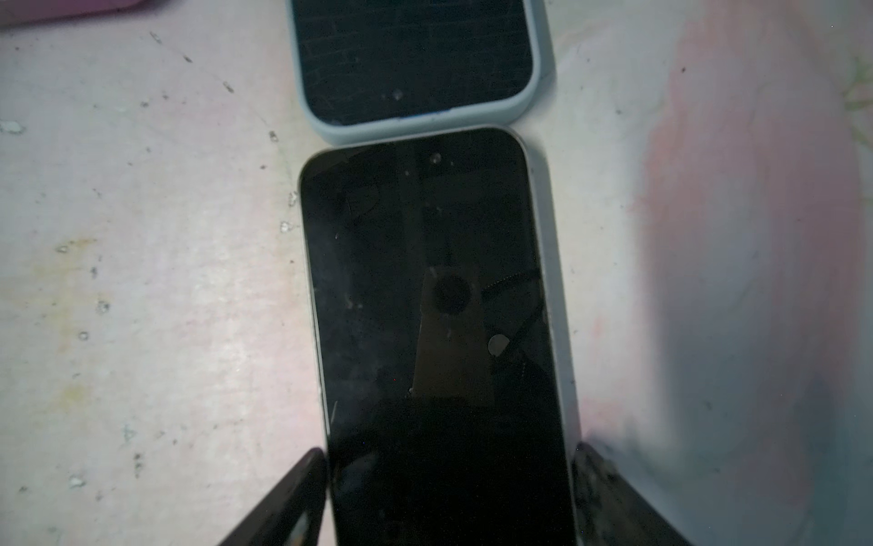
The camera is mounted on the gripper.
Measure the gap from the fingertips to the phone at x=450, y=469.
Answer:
0.4 cm.
